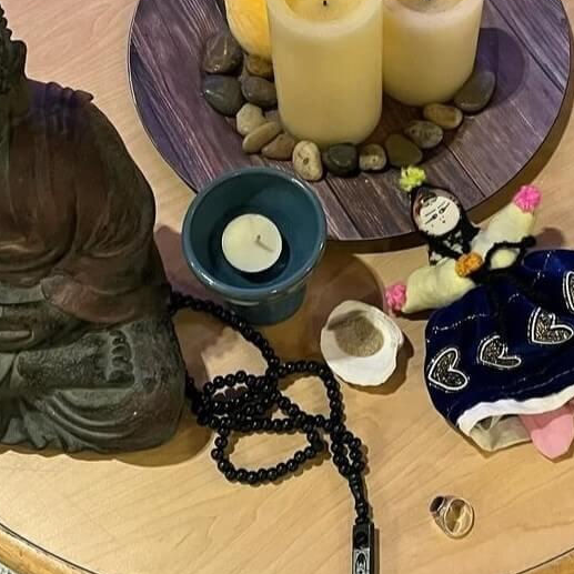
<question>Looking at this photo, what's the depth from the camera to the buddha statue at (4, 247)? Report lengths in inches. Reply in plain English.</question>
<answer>Seen from the camera, the buddha statue at (4, 247) lies at a depth of 43.9 inches.</answer>
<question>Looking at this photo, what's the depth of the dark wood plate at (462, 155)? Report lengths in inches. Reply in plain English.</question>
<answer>Seen from the camera, the dark wood plate at (462, 155) lies at a depth of 50.5 inches.</answer>
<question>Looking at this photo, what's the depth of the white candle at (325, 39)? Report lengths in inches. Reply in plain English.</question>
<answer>Seen from the camera, the white candle at (325, 39) lies at a depth of 46.3 inches.</answer>
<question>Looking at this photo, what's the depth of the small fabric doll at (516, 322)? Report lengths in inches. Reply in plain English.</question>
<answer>Seen from the camera, the small fabric doll at (516, 322) lies at a depth of 46.6 inches.</answer>
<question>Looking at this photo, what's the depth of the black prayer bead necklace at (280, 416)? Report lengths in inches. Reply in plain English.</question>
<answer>Seen from the camera, the black prayer bead necklace at (280, 416) lies at a depth of 48.2 inches.</answer>
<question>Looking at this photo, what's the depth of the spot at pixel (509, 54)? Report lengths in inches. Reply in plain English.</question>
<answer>Seen from the camera, the spot at pixel (509, 54) lies at a depth of 52.0 inches.</answer>
